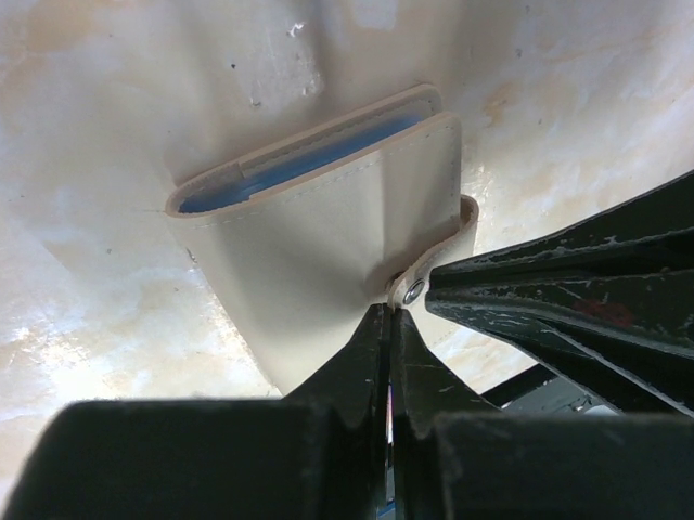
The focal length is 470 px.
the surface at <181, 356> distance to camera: 15.6 centimeters.
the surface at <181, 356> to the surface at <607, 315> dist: 12.6 centimeters.
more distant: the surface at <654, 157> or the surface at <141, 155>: The surface at <654, 157>.
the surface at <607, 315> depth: 9.0 centimeters.
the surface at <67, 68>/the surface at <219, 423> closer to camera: The surface at <219, 423>.
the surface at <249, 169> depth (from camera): 12.0 centimeters.
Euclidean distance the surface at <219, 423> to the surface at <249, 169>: 9.4 centimeters.
